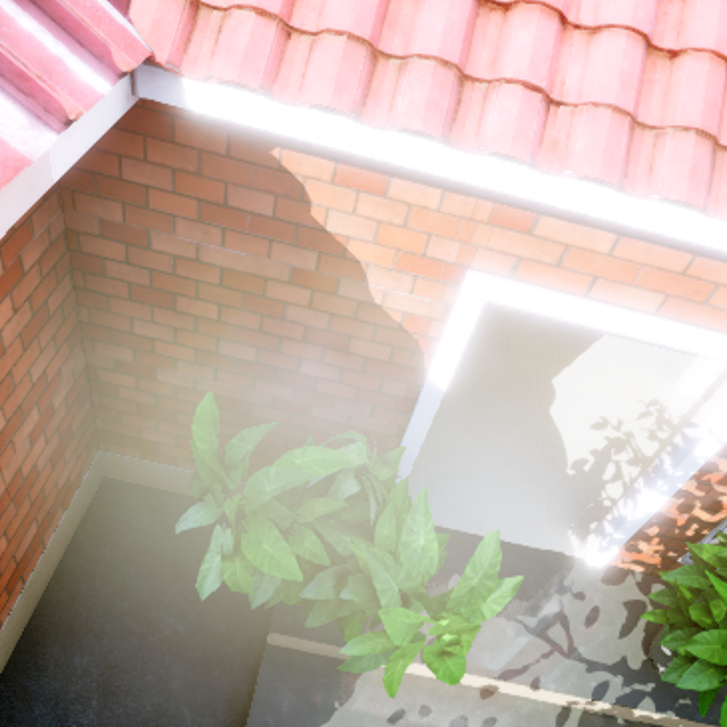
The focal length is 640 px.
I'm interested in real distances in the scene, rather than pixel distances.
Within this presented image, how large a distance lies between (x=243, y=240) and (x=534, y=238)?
1393 millimetres

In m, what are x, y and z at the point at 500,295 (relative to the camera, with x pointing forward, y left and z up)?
(3.11, -0.68, 0.33)

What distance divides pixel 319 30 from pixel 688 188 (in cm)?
147

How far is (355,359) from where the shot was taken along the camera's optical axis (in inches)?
142

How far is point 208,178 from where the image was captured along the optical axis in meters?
2.93

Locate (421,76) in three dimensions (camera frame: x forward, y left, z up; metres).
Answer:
(2.31, -0.21, 1.04)

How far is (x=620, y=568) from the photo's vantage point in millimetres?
4719

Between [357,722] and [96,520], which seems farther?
[96,520]

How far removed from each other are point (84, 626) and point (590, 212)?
382 cm

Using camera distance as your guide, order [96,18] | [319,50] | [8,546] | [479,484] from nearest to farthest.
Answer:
1. [96,18]
2. [319,50]
3. [8,546]
4. [479,484]

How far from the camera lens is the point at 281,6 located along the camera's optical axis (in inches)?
90.3

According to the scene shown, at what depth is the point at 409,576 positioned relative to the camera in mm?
2615

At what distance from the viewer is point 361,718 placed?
12.7 ft

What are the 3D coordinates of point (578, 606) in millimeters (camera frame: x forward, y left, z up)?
(4437, -1511, -1703)

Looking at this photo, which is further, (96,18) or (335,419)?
(335,419)

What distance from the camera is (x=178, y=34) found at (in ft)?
7.46

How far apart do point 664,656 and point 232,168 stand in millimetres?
3935

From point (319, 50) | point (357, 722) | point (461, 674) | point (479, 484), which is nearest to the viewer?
point (319, 50)

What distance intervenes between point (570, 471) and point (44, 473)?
3.90m

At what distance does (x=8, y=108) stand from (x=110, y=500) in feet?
11.4

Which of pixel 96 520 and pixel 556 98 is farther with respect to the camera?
pixel 96 520

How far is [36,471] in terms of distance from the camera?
3.61 m

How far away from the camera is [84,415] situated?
13.5ft
